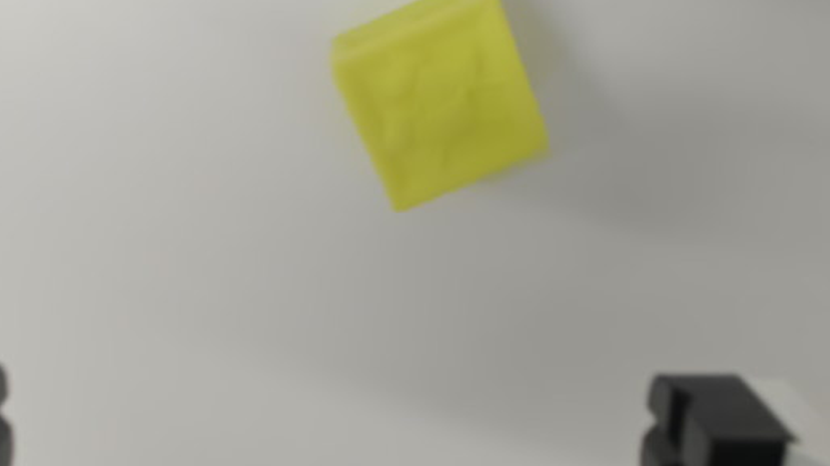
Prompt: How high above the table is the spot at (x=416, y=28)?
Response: 1.9 inches

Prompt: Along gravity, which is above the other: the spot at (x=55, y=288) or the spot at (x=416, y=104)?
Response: The spot at (x=416, y=104)

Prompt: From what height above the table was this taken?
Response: 11.7 inches

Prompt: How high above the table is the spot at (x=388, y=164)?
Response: 2.0 inches

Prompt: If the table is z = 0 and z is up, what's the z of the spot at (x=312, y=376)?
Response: 0.0 inches

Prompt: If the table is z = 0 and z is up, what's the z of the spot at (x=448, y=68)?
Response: 2.0 inches

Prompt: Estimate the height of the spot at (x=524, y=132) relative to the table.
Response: 2.1 inches

